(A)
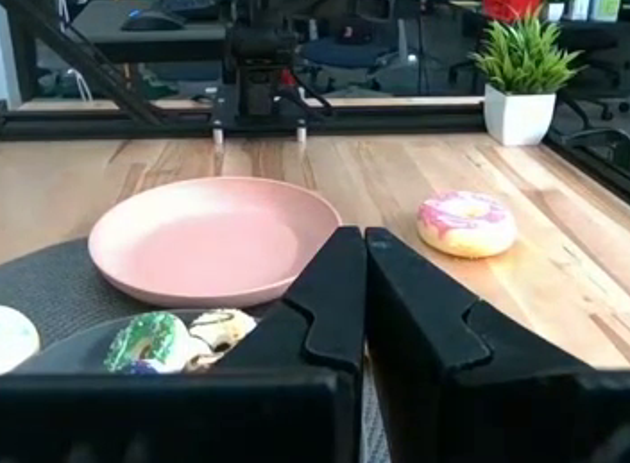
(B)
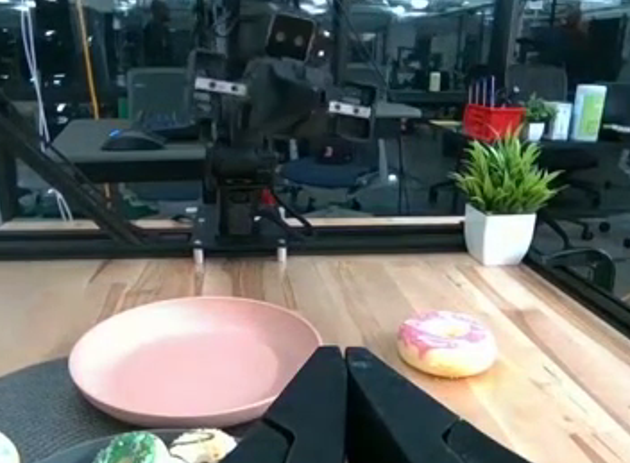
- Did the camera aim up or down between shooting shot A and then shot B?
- up
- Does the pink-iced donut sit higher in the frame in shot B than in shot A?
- no
